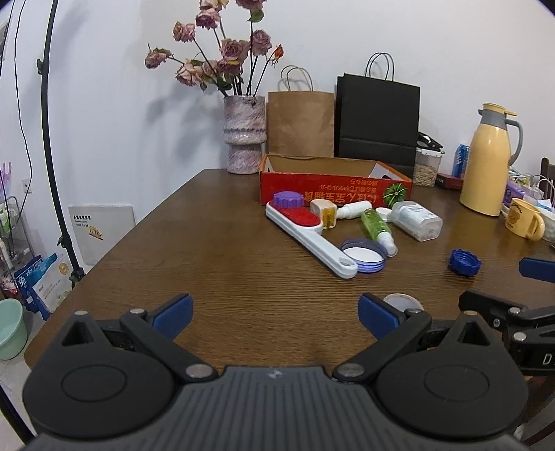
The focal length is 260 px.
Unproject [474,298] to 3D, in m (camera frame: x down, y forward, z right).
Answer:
(0.042, 0.124, 0.125)

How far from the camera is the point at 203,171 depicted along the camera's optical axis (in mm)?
805

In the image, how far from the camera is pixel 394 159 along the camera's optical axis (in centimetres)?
70.5

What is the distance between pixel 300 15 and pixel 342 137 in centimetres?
44.9

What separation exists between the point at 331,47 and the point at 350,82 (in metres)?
0.172

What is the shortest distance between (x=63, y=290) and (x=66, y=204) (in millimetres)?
436

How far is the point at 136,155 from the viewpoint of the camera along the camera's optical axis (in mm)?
851

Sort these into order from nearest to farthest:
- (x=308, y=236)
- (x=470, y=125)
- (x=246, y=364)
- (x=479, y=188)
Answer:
(x=246, y=364), (x=308, y=236), (x=479, y=188), (x=470, y=125)

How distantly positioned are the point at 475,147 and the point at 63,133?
1532 millimetres

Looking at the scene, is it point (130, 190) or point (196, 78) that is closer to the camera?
point (196, 78)

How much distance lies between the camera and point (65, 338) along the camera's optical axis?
6.1 centimetres

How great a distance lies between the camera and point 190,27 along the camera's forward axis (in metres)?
0.510

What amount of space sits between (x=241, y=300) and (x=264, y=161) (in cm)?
40.4

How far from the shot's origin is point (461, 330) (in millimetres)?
69

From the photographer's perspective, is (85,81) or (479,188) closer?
(479,188)

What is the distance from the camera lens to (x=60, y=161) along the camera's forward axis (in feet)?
2.809

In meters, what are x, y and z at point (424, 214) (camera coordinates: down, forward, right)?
(-0.029, 0.396, 0.256)

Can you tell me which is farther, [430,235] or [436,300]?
[430,235]

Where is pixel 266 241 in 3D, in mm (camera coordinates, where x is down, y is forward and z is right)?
(14, 387, -14)

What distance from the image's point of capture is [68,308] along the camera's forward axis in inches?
8.77

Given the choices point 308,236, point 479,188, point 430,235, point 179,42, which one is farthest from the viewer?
point 179,42

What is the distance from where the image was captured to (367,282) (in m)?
0.296

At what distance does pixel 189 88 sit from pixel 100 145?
447mm
